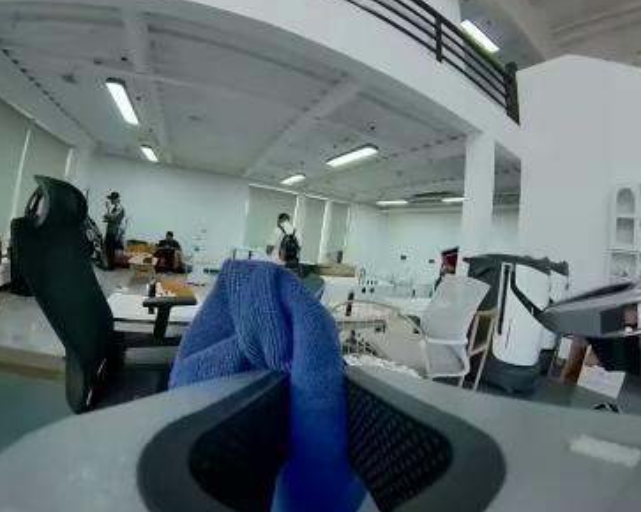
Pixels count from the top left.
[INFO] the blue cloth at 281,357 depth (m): 0.087
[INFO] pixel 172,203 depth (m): 4.878
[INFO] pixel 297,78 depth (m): 2.328
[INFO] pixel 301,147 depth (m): 4.411
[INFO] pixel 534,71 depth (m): 2.580
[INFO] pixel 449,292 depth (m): 1.665
